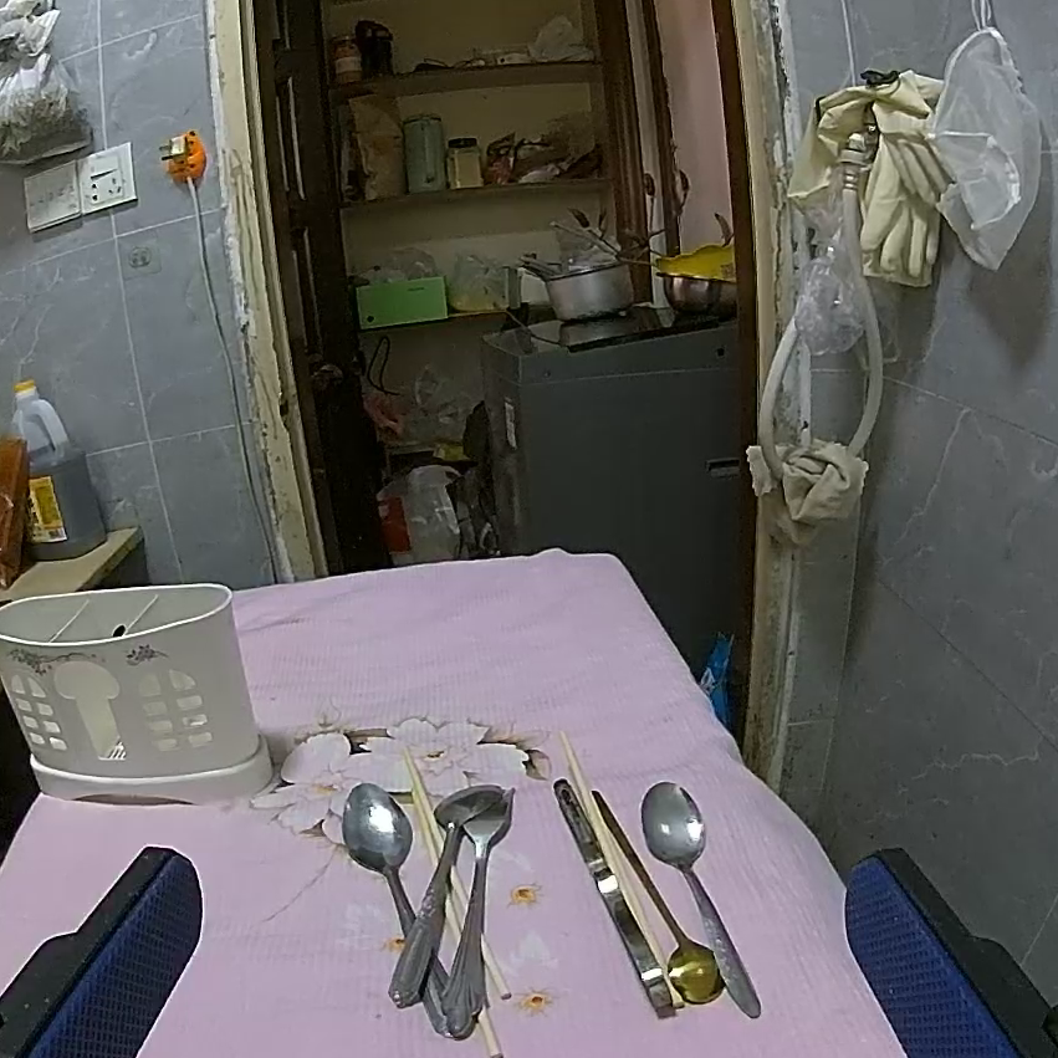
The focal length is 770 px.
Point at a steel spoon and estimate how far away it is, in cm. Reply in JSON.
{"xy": [673, 828], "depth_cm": 37.9}
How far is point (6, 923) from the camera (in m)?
0.356
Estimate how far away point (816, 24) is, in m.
0.731
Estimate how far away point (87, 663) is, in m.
0.406
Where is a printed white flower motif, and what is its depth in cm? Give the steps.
Location: (451, 755)
Opposite edges: (371, 754), (526, 763)
Size in the image = √((526 - 371)² + (763 - 754)²) = 155 px
Real size ≈ 10.1 cm
Distance from the camera = focal length × real size / size in the image = 770 × 10.1 / 155 = 50.2 cm
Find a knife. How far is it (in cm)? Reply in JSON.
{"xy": [645, 962], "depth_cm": 31.9}
